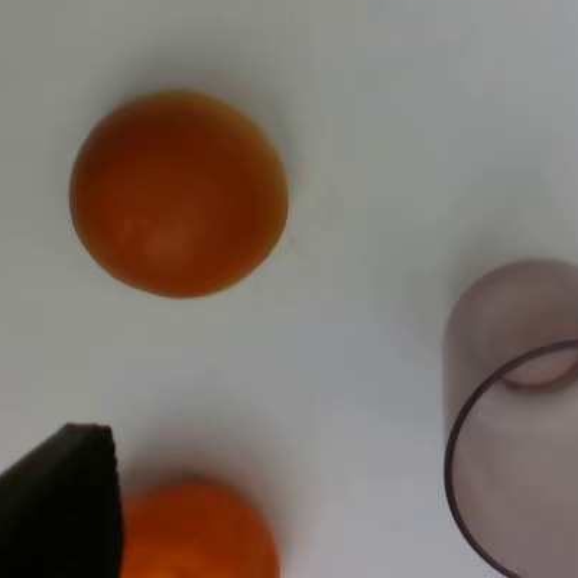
Input: For a two-finger grasp, how wide is the orange at x=179, y=195? A rough figure will do. Reply in plain English.
Output: From the image, the width of the orange at x=179, y=195 is estimated at 3 in.
Input: What is the distance between the camera and the orange at x=179, y=195? A rough figure will do. Reply in plain English.
Output: In this image, the depth of the orange at x=179, y=195 is roughly 10 in.
